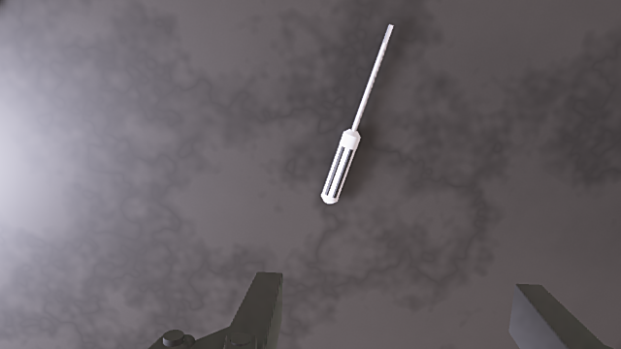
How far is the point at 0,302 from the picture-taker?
323 millimetres

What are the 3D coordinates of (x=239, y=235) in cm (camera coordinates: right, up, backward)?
(-4.5, -3.8, -30.8)

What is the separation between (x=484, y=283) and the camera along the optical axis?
12.43 inches

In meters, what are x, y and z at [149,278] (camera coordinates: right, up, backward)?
(-0.103, -0.067, -0.317)

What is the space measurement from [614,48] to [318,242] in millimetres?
202

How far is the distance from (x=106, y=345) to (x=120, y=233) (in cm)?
8.4

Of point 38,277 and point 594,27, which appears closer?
point 594,27

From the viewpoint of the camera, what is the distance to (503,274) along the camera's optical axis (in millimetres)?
314

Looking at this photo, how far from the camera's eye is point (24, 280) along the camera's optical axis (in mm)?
318

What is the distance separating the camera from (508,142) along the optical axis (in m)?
0.290

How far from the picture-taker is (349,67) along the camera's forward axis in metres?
0.279

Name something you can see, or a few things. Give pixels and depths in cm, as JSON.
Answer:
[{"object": "screwdriver", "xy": [350, 139], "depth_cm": 27.9}]

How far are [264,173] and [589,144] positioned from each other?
192mm

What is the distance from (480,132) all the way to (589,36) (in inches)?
3.03

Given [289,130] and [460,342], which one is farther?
[460,342]

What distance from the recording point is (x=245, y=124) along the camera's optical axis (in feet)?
0.946

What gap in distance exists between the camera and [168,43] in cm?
27.6

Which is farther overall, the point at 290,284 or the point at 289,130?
the point at 290,284
